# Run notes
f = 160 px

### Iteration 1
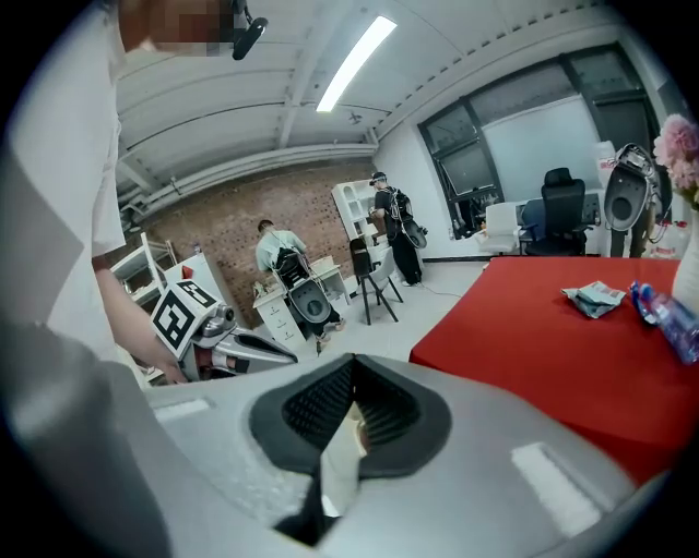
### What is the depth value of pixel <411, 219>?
Approximately 2.19 metres


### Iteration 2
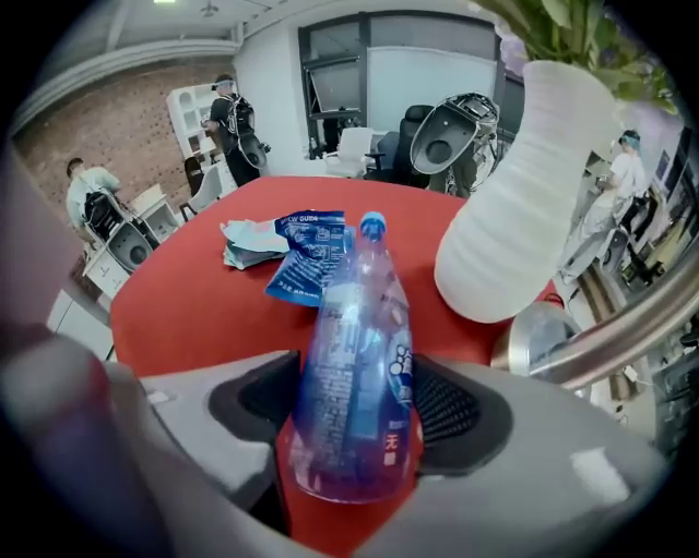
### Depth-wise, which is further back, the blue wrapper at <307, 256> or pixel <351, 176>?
Pixel <351, 176>


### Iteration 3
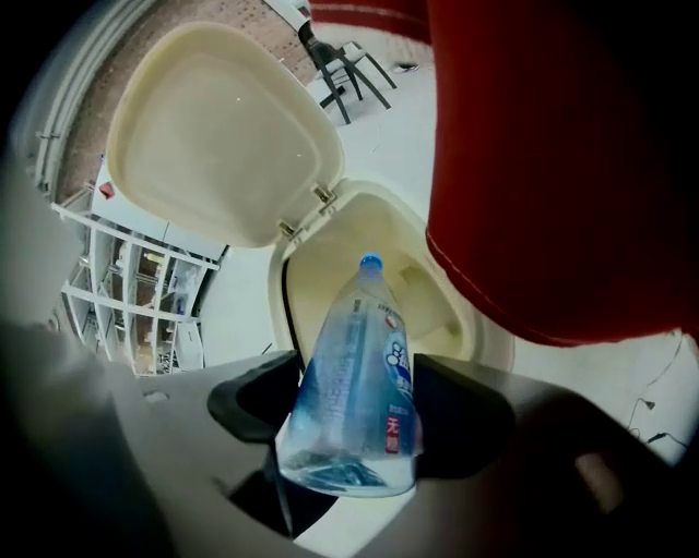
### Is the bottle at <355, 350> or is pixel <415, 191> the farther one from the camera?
Pixel <415, 191>

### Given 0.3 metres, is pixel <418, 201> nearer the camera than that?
No

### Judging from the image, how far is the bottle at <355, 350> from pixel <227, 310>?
Approximately 1.61 metres


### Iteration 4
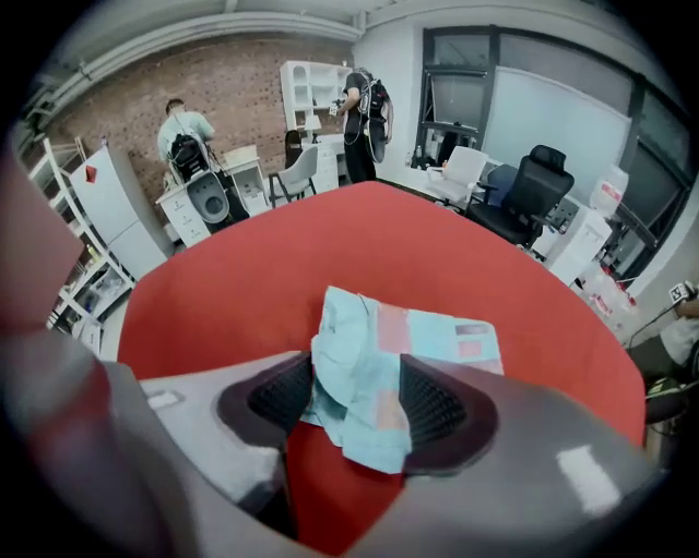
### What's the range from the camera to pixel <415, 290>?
Approximately 0.17 metres

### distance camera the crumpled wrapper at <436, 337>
Approximately 0.12 metres


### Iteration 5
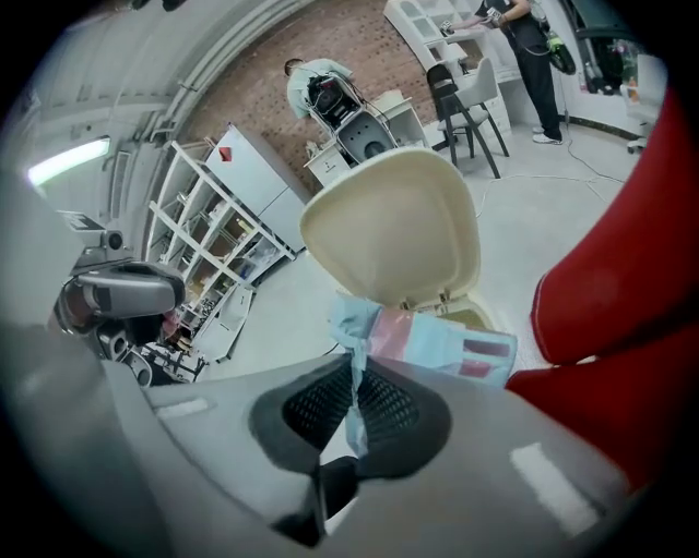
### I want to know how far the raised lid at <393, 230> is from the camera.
Approximately 0.17 metres

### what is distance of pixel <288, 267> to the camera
Approximately 2.03 metres

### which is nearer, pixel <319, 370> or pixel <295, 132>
Pixel <319, 370>

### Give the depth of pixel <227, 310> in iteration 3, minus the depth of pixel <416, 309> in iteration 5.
0.95 metres

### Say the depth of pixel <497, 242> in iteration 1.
Approximately 1.74 metres

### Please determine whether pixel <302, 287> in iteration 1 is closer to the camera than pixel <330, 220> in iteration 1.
Yes

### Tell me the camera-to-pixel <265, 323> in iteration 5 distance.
Approximately 1.50 metres

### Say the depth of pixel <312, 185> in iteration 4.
Approximately 1.67 metres

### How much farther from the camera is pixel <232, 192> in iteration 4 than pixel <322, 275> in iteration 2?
1.25 metres

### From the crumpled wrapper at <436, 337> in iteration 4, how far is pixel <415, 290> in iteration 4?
Approximately 0.06 metres

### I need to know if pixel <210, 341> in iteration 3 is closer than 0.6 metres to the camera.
No

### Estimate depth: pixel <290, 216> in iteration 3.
Approximately 0.20 metres

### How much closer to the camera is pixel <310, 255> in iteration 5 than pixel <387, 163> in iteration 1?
1.06 metres

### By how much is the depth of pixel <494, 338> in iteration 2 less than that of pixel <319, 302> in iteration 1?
1.60 metres

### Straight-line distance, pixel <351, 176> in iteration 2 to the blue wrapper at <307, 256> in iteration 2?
Approximately 2.08 metres

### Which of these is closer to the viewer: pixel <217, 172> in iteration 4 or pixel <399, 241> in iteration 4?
Pixel <399, 241> in iteration 4

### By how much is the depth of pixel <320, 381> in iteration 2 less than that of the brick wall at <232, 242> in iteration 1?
1.98 metres

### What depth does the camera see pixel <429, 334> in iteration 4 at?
Approximately 0.12 metres

